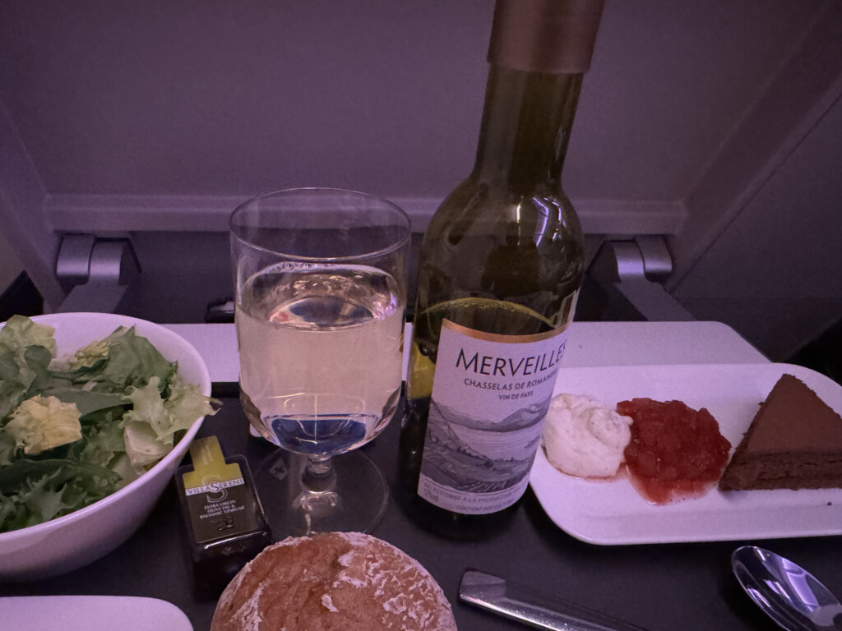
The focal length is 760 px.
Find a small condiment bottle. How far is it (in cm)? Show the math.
Location: (219, 517)
Edges: (214, 435), (220, 592)
Apparent size = √((220 - 214)² + (592 - 435)²) = 157 px
Physical size ≈ 5.3 cm
Distance from the camera = focal length · physical size / apparent size = 760 · 5.3 / 157 = 25.7 cm
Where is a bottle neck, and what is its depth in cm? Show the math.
Location: (525, 128)
Edges: (505, 186), (544, 72)
Apparent size = √((544 - 505)² + (186 - 72)²) = 120 px
Physical size ≈ 3.7 cm
Distance from the camera = focal length · physical size / apparent size = 760 · 3.7 / 120 = 23.4 cm
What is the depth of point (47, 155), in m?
0.373
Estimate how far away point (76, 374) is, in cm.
28.9
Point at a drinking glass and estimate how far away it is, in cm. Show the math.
Location: (321, 347)
Edges: (318, 188), (321, 529)
Apparent size = √((321 - 318)² + (529 - 188)²) = 341 px
Physical size ≈ 11.3 cm
Distance from the camera = focal length · physical size / apparent size = 760 · 11.3 / 341 = 25.2 cm
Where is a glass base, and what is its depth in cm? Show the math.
Location: (320, 495)
Edges: (257, 491), (387, 496)
Apparent size = √((387 - 257)² + (496 - 491)²) = 130 px
Physical size ≈ 5.1 cm
Distance from the camera = focal length · physical size / apparent size = 760 · 5.1 / 130 = 29.8 cm
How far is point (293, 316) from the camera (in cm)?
24.3
